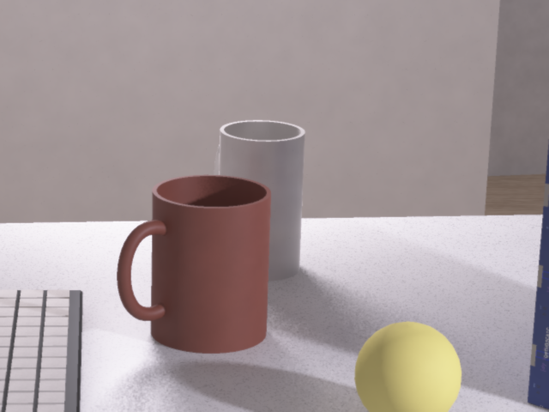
the ball at (x=407, y=370) range from camera (mm)	1036
which nearer the mug at (x=204, y=263) or pixel (x=301, y=259)	mug at (x=204, y=263)
distance to pixel (x=142, y=208) minus distance to pixel (x=525, y=283) (mm)	1347
depth to pixel (x=144, y=177) (mm)	2679
pixel (x=53, y=395) camera range (mm)	1061
pixel (x=548, y=269) distance from lens (mm)	1085
